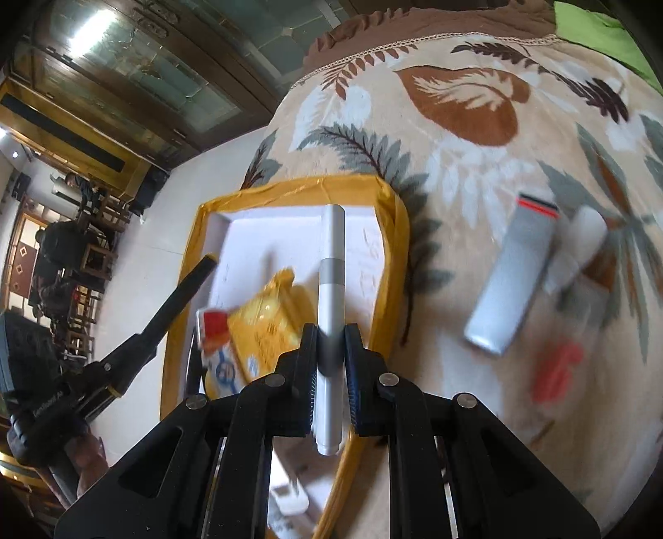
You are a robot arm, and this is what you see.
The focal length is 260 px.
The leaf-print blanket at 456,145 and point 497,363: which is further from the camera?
leaf-print blanket at 456,145
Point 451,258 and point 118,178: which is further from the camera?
point 118,178
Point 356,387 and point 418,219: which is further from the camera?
point 418,219
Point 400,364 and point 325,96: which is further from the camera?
point 325,96
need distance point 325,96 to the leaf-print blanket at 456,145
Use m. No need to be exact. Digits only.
0.19
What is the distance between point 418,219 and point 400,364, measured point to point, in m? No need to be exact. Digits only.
0.10
